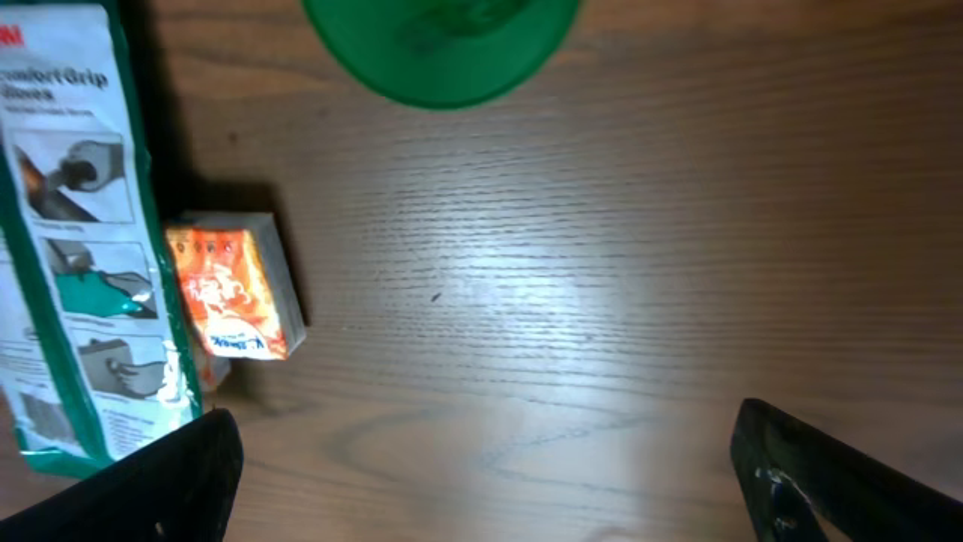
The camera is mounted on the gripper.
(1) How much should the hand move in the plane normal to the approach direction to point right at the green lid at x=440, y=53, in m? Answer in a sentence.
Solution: It's 0.01 m left and 0.07 m up in the gripper's frame.
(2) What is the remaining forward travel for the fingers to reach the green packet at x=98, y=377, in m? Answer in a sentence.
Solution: Only counting the approach direction, the green packet at x=98, y=377 is forward of the fingertip plane by 0.13 m.
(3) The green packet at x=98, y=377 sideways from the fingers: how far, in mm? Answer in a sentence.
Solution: Relative to the jaws, the side-to-side position of the green packet at x=98, y=377 is 197 mm left.
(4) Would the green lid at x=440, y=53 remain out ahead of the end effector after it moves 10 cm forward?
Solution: no
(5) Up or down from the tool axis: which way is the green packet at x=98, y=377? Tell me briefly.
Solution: You'd move down.
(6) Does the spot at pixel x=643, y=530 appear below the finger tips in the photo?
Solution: Yes.
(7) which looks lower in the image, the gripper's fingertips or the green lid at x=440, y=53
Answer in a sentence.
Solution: The gripper's fingertips are lower in the image.
